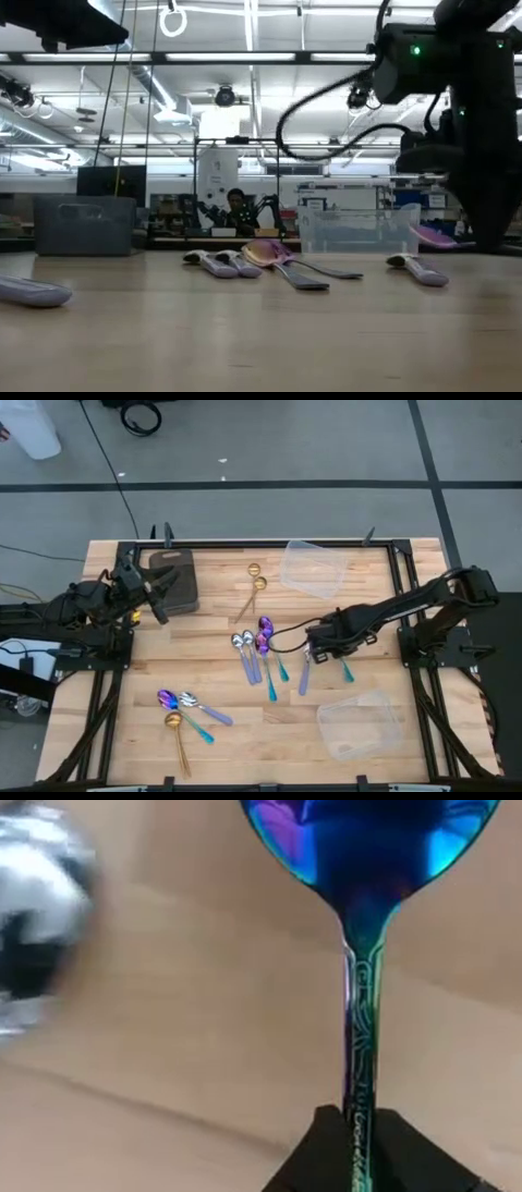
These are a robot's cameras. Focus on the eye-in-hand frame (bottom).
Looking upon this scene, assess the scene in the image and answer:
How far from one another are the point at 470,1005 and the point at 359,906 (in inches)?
1.75

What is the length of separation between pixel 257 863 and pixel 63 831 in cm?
4.0

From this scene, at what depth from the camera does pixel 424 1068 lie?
0.13m

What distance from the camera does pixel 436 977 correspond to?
0.400 ft

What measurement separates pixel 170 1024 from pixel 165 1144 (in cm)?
3.0

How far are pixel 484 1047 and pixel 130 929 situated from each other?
0.272 ft

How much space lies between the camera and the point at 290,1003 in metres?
0.13

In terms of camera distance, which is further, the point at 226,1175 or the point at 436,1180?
the point at 226,1175

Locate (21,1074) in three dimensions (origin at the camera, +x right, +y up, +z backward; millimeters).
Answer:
(-55, -19, -134)

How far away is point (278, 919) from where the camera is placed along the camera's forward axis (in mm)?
122

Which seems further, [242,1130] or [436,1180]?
[242,1130]

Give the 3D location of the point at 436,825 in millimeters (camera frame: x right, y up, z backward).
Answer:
(28, 27, -90)

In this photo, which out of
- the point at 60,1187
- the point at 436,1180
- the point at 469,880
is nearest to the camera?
the point at 436,1180

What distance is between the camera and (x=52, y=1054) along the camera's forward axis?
13.3 cm

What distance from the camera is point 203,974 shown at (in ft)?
0.41

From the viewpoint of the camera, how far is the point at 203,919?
123 millimetres

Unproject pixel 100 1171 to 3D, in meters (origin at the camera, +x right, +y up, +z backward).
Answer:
(-0.039, -0.043, -0.139)

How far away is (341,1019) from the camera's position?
0.412 feet

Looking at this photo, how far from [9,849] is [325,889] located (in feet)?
0.23

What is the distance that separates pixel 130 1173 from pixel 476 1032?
0.09 meters

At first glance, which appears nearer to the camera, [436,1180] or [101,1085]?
[436,1180]

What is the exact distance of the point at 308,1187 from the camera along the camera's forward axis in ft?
0.23

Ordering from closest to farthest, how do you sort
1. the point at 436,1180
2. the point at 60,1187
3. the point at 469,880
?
the point at 436,1180 → the point at 469,880 → the point at 60,1187
